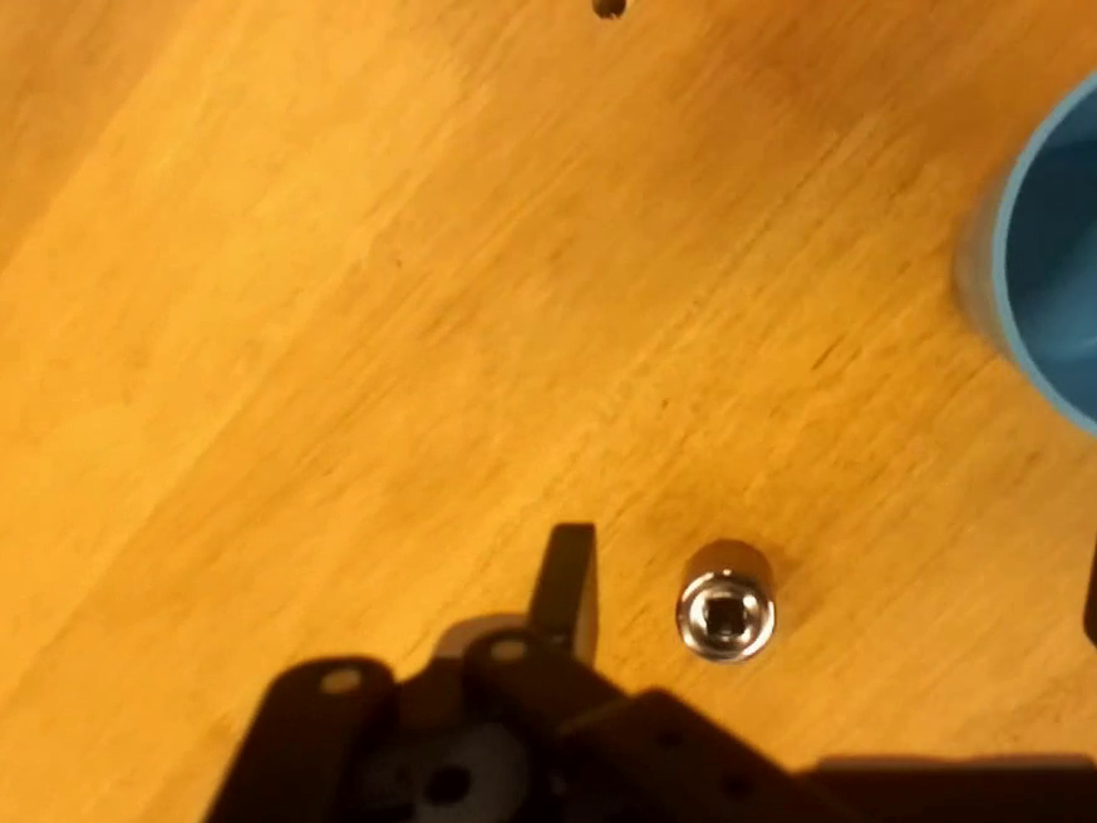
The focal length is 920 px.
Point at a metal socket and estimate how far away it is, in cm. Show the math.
Pixel: (728, 616)
Endpoints: (678, 600), (773, 600)
Apparent size = 773 - 678 = 95 px
Real size ≈ 2.6 cm
Distance from the camera = focal length · real size / apparent size = 920 · 2.6 / 95 = 25.2 cm
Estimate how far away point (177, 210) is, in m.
0.263
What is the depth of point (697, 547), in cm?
27.1
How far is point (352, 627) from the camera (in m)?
0.284
